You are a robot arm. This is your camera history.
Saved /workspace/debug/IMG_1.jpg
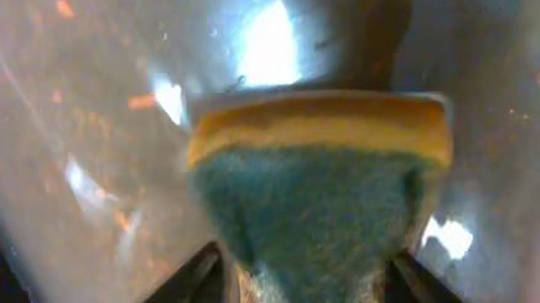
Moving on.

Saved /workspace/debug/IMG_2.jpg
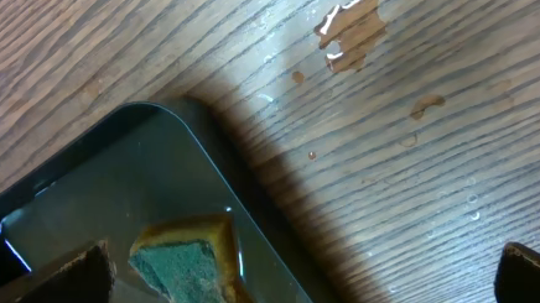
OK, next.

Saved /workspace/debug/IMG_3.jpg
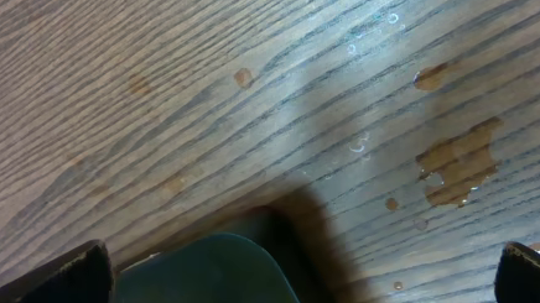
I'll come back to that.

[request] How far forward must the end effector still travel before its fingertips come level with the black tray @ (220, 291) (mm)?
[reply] 59mm
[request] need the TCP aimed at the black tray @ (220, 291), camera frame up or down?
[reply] down
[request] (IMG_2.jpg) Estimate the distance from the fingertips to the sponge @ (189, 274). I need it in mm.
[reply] 142mm
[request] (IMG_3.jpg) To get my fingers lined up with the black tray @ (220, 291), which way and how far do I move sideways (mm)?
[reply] 37mm left
